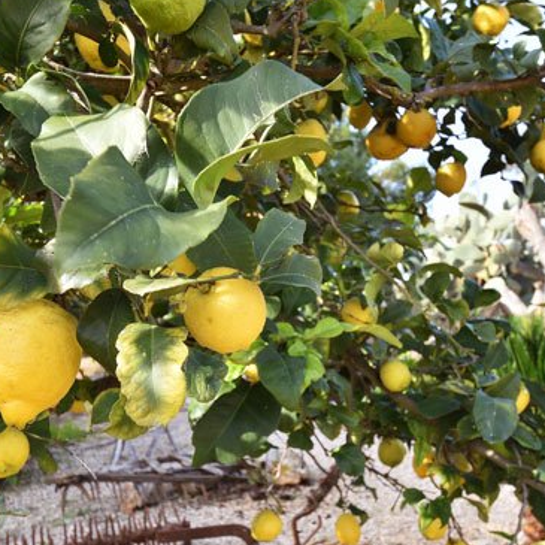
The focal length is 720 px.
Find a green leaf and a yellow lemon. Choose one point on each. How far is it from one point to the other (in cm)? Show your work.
Green leaf: pixel (123, 221), depth ~ 45.7 cm
Yellow lemon: pixel (27, 360), depth ~ 59.6 cm
Offset across the image ~ 14.1 cm
Depth offset = 59.6 - 45.7 = 13.9 cm
Total distance = sqrt(offset across the image**2 + depth offset**2) = sqrt(14.1**2 + 13.9**2) = 19.8 cm
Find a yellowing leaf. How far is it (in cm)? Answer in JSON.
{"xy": [151, 372], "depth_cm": 54.5}
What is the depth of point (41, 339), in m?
0.602
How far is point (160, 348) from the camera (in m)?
0.560
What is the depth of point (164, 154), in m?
0.555
